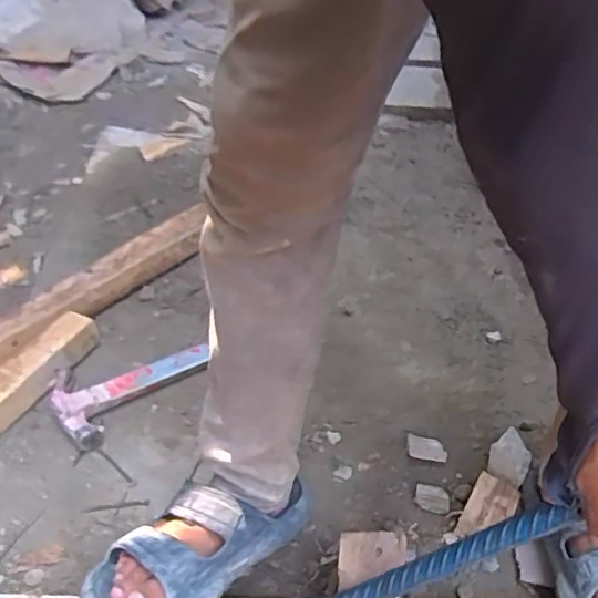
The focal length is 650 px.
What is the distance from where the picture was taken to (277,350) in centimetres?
57.6

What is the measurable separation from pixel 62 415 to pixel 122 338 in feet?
0.55

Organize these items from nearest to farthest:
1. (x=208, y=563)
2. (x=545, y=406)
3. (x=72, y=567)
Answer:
(x=208, y=563) < (x=72, y=567) < (x=545, y=406)

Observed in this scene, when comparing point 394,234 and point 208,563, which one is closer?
point 208,563

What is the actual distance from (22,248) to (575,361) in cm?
103.0

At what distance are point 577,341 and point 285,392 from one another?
31.7 cm

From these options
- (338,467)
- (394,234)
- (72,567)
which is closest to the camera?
(72,567)

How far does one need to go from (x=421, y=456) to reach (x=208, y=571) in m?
0.32

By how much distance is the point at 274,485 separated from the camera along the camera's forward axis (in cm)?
65.1

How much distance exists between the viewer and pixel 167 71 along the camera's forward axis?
1.65 metres

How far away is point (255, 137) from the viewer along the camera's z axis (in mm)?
449

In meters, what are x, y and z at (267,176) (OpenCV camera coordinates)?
(-0.016, -0.078, 0.463)

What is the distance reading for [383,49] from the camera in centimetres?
45.9

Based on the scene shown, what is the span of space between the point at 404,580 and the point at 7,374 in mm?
591

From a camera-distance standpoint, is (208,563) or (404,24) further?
(208,563)

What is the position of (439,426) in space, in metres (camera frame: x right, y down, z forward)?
(0.192, 0.177, 0.839)

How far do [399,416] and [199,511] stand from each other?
1.069 feet

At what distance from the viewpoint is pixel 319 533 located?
0.73 m

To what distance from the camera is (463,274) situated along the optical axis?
3.614 ft

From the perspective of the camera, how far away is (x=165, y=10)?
181.4 centimetres

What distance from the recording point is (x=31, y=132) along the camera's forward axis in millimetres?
1477

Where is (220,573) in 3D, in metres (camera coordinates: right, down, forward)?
(-0.072, 0.270, 0.620)

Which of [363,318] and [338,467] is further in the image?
[363,318]
